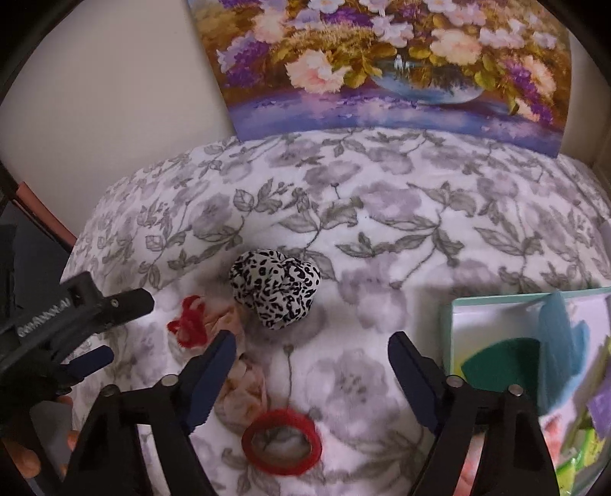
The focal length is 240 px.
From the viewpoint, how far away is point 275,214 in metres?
0.242

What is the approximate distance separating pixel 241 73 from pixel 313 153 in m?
0.172

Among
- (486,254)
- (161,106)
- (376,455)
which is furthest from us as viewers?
(161,106)

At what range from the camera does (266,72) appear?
0.784 feet

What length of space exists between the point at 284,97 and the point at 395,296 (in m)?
0.303

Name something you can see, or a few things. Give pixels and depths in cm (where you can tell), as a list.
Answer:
- red hair tie [282, 443]
- leopard scrunchie [276, 291]: 15.6 cm

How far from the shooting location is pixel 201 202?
28.5 cm

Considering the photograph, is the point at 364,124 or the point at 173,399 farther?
the point at 364,124

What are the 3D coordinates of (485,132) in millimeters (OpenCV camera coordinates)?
(269, -208, 235)

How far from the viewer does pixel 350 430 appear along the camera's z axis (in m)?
0.137

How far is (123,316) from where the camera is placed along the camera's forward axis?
0.324ft

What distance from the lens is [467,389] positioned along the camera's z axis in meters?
0.062

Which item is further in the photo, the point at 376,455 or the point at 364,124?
the point at 364,124

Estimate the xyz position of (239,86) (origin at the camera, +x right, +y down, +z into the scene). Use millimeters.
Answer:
(-103, -270, 258)

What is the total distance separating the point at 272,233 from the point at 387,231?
107mm

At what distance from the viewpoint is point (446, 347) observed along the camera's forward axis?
0.437ft

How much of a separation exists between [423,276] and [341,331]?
0.081 m

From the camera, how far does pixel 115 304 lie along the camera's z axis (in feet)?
0.301
